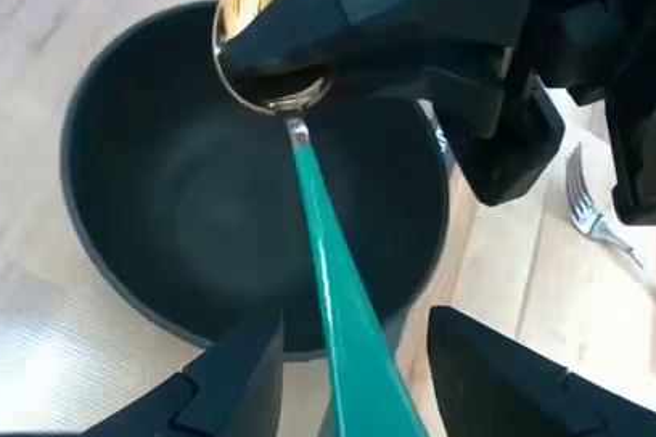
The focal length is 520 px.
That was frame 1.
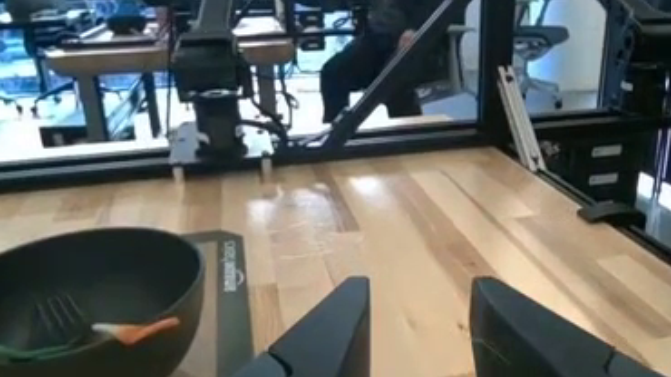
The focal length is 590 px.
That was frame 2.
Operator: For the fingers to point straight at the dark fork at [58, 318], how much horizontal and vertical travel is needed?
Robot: 21.5 centimeters left, 14.5 centimeters down
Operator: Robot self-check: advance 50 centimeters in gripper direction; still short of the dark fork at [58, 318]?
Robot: no
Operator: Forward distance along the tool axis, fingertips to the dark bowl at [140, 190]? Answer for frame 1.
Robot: approx. 12.6 centimeters
